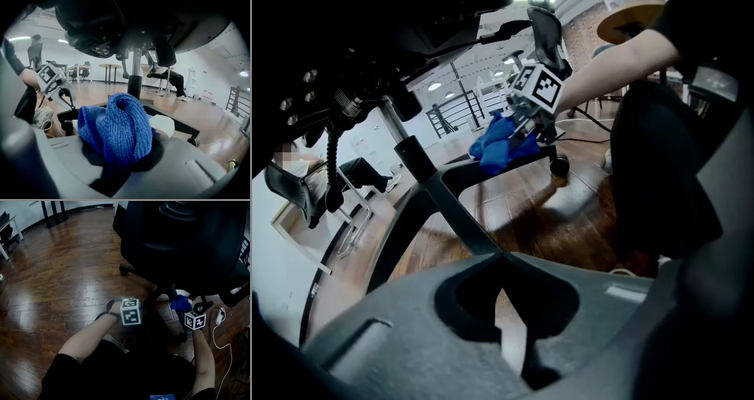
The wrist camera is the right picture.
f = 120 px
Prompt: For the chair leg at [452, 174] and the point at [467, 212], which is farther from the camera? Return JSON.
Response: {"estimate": "chair leg at [452, 174]"}

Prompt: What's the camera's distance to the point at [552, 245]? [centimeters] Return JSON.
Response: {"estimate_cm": 21.6}

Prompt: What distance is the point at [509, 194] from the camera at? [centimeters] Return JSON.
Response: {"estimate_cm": 36.8}

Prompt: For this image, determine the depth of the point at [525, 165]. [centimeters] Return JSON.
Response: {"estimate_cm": 46.2}

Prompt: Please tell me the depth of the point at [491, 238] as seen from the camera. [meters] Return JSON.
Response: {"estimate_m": 0.123}

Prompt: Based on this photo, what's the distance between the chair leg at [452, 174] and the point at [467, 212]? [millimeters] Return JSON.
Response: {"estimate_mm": 120}

